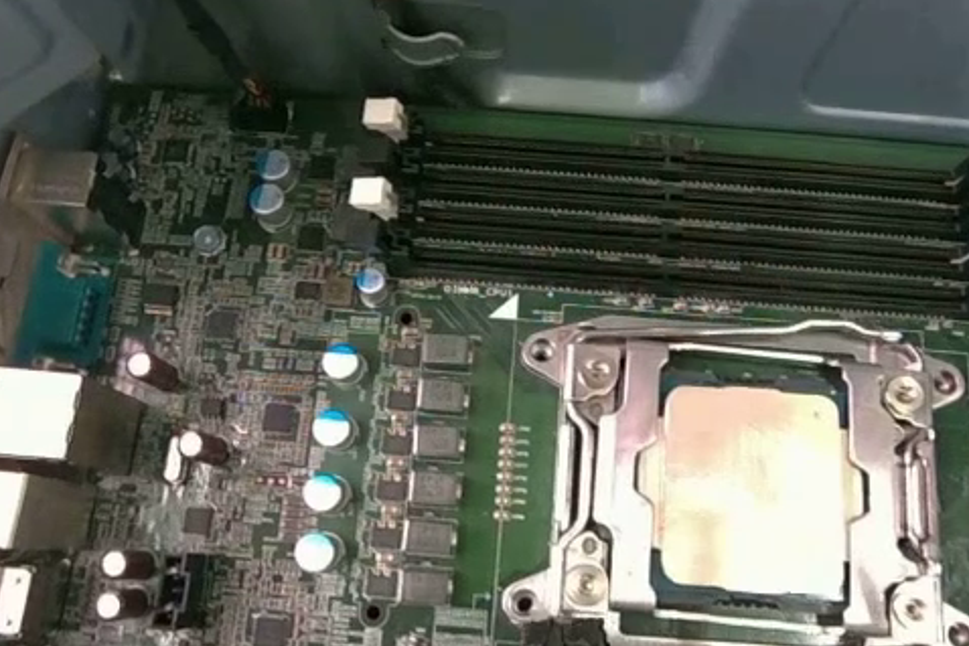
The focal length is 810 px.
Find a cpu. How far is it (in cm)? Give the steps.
Location: (761, 474)
Opposite edges: (640, 477), (848, 501)
Span in the image = sqrt((848 - 640)^2 + (501 - 477)^2) = 209 px
Real span: about 4.4 cm
Distance from the camera = focal length * real span / span in the image = 810 * 4.4 / 209 = 17.1 cm
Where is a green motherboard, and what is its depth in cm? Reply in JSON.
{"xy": [171, 375], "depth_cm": 18.2}
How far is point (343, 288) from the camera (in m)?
0.188
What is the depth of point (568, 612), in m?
0.167
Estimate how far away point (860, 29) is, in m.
0.168
